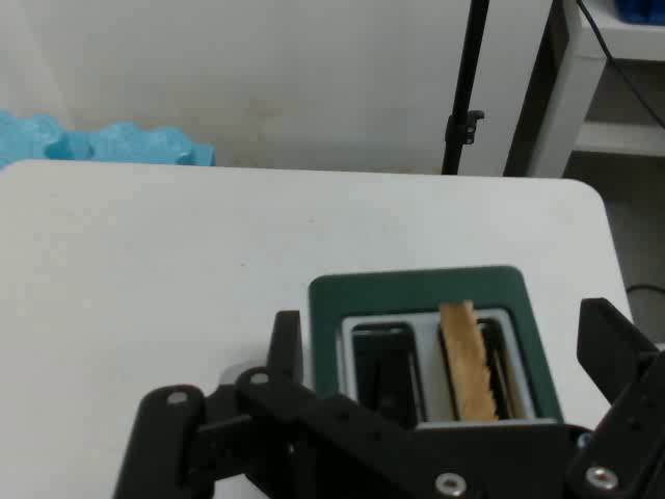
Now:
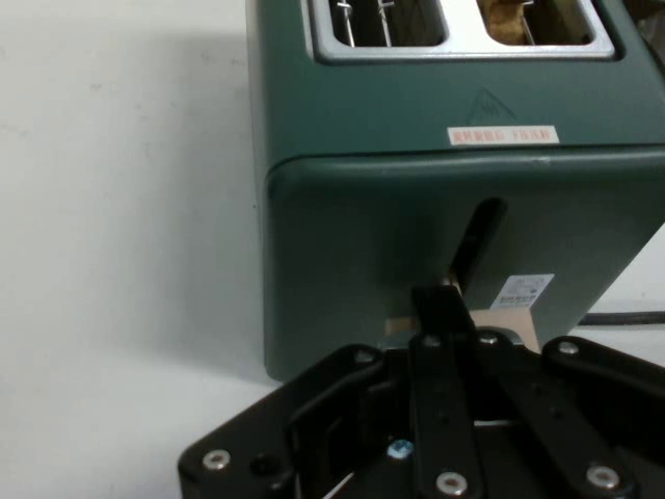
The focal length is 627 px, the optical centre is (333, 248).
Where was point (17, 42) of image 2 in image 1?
[130, 370]
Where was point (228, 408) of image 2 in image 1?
out of view
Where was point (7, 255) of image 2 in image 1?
out of view
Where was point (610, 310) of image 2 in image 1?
out of view
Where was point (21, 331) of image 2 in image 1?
out of view
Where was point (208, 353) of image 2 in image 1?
out of view
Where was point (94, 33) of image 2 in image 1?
[189, 358]
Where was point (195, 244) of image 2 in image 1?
out of view
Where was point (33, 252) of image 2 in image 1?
out of view
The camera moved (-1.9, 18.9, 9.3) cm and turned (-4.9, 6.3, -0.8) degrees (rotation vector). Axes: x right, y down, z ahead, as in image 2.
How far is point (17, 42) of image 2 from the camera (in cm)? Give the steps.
In image 1: (130, 370)
Lens distortion: small
With the camera's turn undone = (130, 370) rotated by (4.9, -6.3, 0.8) degrees = (53, 316)
Disparity in y = 316 - 42 = 274 px
Pixels from centre = 316 - 248 = 68 px
Depth = (focal length * move down - pixels from centre * move ahead) / disparity = (627 * 18.9 - 68 * 9.3) / 274 = (11850.3 - 632.4) / 274 = 11217.9 / 274 = 40.9 cm
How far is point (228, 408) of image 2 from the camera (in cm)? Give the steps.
In image 1: out of view, so can't triangulate
Depth ≈ 29.9 cm
